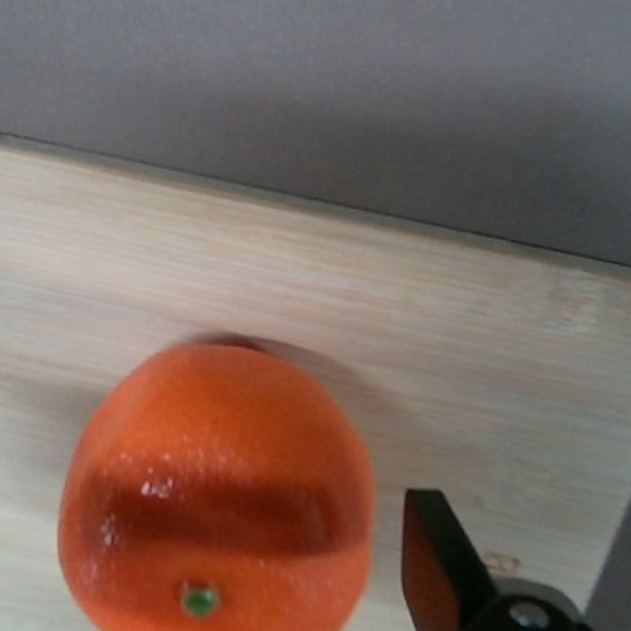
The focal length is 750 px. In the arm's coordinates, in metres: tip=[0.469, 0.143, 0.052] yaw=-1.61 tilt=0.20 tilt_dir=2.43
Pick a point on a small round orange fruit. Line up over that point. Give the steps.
Small round orange fruit: at (217, 513)
Where the gripper would land: (185, 529)
Error right in the image ~ 0.009 m
Error up in the image ~ 0.009 m
Image right, in the arm's axes = (cos(yaw), sin(yaw)) = (cos(-1.61), sin(-1.61)) = (-0.039, -0.999)
Image up, in the arm's axes = (-sin(yaw), cos(yaw)) = (0.999, -0.039)
Move = error right * image right + error up * image up = 0.009 * (-0.039, -0.999) + 0.009 * (0.999, -0.039) = (0.009, -0.009) m
Goal = tip + move = (0.469, 0.143) + (0.009, -0.009) = (0.478, 0.134) m
Length of the move = sqrt(0.009**2 + (-0.009)**2) = 0.013 m
Lined up before moving (within 0.02 m)? 0.013 < 0.02, so yes
